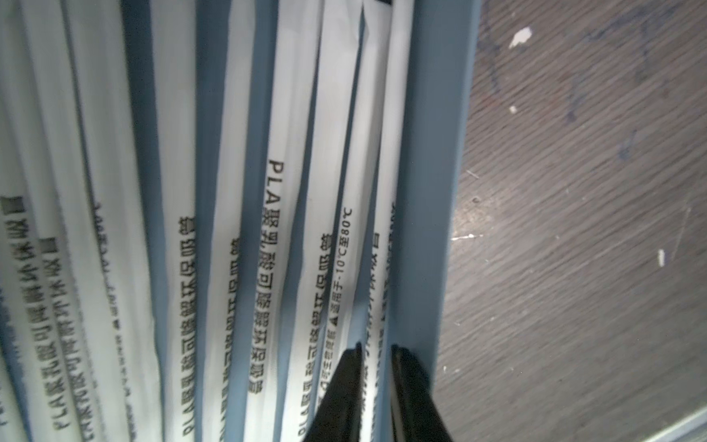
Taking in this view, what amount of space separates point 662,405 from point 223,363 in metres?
0.221

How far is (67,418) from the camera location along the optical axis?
4.17 inches

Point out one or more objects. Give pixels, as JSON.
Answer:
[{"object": "box", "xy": [431, 189]}]

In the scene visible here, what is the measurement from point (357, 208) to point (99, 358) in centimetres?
10.2

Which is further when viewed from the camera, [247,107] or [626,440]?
[626,440]

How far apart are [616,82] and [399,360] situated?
12.5 cm

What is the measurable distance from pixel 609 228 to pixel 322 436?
0.133 m

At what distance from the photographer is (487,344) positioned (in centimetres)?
12.3

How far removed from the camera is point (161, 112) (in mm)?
85

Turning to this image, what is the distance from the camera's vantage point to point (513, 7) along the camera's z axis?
88 mm

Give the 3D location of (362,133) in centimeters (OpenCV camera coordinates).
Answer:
(0.3, -2.7, 9.0)

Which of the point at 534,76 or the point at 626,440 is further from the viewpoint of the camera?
the point at 626,440

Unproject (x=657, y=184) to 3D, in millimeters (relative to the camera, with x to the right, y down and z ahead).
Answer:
(128, -14, 106)

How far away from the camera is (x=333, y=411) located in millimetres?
70

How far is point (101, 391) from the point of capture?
0.345ft

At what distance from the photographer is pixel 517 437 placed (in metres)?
0.138

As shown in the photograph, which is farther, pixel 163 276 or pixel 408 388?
pixel 163 276

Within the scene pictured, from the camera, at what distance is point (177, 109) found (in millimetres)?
85
